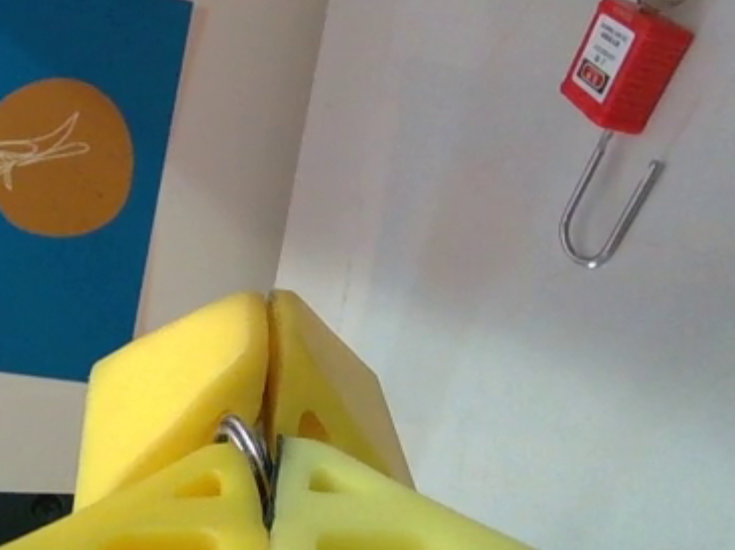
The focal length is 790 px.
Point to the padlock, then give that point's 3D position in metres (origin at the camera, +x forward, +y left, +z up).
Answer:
[625, 57], at (0.318, -0.100, 0.086)

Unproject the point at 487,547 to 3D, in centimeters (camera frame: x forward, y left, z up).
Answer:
(7.2, -1.0, -2.3)

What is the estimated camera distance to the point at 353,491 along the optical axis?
0.267ft

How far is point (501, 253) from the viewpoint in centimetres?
42.1

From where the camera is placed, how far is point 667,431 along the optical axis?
0.303 meters

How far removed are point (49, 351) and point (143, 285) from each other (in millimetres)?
116

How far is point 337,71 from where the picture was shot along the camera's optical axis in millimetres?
718

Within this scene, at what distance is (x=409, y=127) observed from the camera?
1.802 ft

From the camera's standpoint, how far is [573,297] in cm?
36.2

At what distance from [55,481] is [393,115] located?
0.521 meters

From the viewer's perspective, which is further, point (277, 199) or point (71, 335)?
point (277, 199)

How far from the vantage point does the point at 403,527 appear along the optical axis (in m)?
0.075

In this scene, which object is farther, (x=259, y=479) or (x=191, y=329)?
(x=191, y=329)

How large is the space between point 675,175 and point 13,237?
640 millimetres

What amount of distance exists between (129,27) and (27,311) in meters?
0.308

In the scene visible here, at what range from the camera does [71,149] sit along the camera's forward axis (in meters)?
0.758

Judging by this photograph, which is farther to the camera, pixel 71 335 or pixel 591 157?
pixel 71 335

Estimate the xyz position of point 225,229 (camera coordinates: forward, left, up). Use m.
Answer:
(0.820, 0.150, 0.049)
